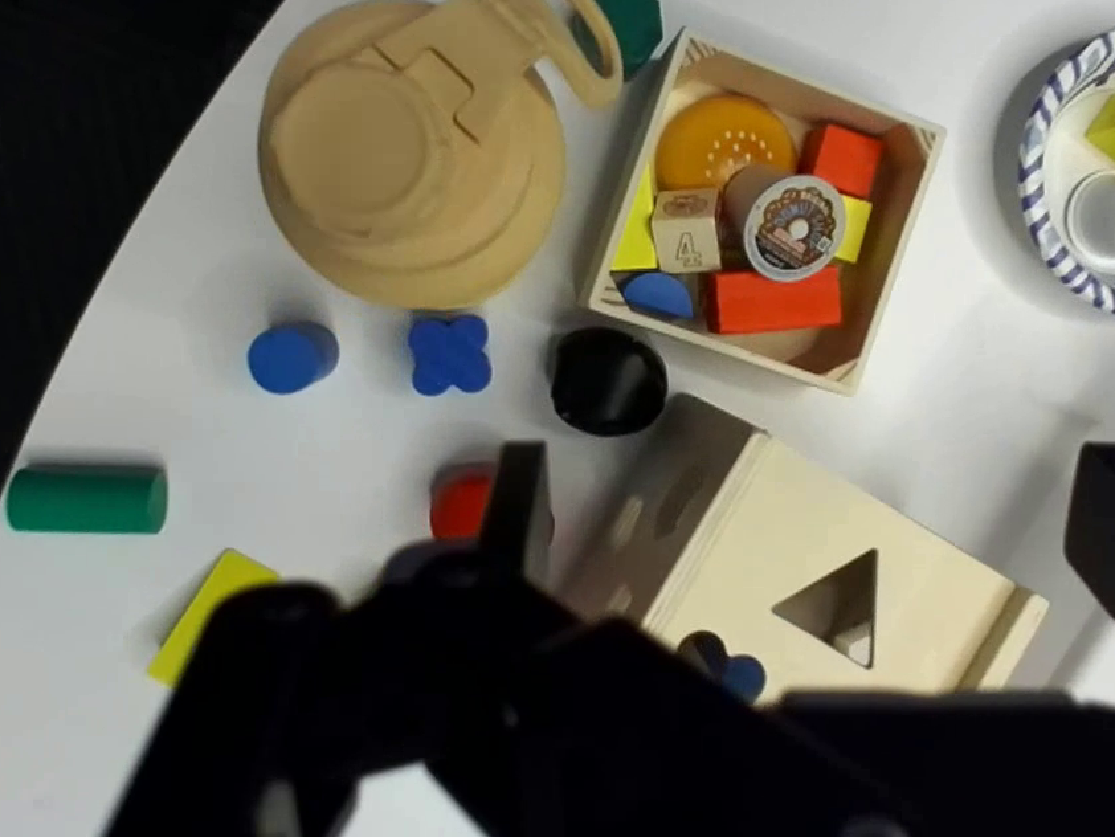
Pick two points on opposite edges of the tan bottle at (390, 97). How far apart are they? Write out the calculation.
Actual size ≈ 8.6 cm
Opposite edges: (288, 45), (563, 186)
Size in pixels = sqrt((563 - 288)^2 + (186 - 45)^2) = 309 px
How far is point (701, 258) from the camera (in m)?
0.47
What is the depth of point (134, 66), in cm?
114.9
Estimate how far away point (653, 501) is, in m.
0.44
